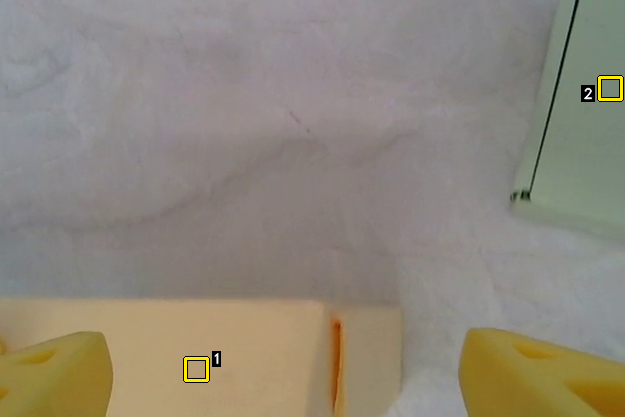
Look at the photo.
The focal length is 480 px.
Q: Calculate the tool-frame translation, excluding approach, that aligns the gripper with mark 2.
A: Translate 12.0 cm to the right and 2.4 cm up.
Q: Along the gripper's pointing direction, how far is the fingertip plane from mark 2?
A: 10.2 cm along the approach axis.
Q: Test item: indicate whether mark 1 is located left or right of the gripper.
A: Should be left.
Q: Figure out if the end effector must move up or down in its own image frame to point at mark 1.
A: Down, as the camera sees it.
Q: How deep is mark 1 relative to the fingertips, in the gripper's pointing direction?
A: 3.8 cm along the approach axis.
